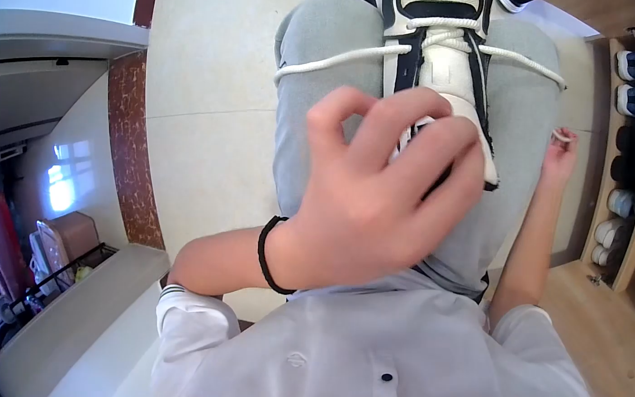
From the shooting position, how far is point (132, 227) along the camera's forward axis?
1.054 metres

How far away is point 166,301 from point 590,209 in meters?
1.140

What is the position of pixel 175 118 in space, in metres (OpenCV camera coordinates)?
(-0.488, -0.250, 0.823)

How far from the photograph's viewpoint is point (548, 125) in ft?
0.606

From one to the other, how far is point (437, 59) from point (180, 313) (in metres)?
0.322

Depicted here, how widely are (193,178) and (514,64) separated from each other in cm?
93.1

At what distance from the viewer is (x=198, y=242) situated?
301mm

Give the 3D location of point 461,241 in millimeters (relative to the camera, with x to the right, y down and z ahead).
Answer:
(163, 53, 289)

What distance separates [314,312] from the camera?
313mm

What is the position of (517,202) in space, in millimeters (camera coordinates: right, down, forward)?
(211, 9, 242)

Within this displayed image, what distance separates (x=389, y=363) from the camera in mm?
233

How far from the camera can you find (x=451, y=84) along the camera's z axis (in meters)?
0.150

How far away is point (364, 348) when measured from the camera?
256 mm

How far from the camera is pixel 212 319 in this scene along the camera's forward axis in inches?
10.16

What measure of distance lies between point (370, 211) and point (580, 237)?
1.022 metres

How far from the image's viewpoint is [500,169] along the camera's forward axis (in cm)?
21.4
